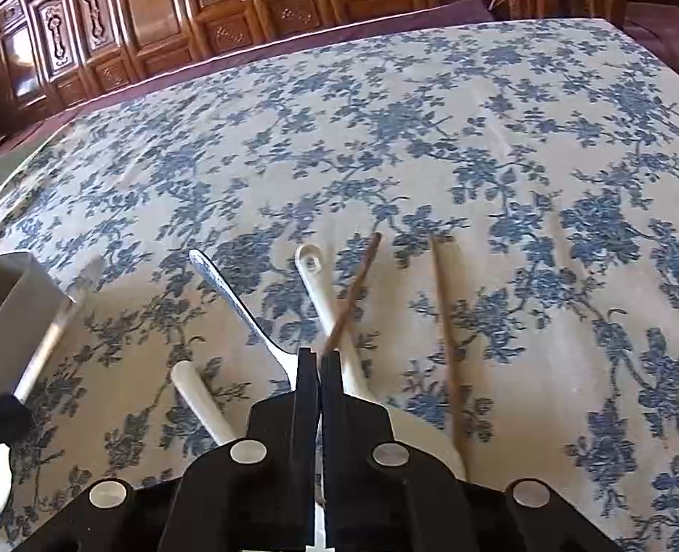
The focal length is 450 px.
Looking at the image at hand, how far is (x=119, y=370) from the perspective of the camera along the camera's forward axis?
0.249 metres

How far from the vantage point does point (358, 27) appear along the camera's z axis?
105.2cm

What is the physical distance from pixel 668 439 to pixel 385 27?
1.088 metres

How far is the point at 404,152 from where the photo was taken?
340mm

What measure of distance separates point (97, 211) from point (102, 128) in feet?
0.969

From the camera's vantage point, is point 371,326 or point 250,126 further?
point 250,126

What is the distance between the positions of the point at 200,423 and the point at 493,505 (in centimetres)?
17.3

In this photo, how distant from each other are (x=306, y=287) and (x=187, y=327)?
77 millimetres

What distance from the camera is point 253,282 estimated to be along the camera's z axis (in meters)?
0.276

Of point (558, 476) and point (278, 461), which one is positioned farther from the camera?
point (558, 476)

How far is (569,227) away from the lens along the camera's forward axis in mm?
243

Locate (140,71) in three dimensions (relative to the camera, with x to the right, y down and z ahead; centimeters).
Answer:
(-67.3, -69.2, 129.9)

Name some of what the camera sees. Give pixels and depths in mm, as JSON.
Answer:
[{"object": "blue floral cloth", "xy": [575, 215], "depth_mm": 250}, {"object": "patterned handle", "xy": [234, 306], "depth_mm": 265}]

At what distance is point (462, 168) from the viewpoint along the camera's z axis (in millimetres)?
308

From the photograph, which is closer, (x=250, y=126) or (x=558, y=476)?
(x=558, y=476)

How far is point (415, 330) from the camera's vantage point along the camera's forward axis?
223 mm

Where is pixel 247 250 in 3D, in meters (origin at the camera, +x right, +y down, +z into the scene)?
(-0.062, -0.017, 0.301)

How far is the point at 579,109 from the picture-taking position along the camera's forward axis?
13.15 inches
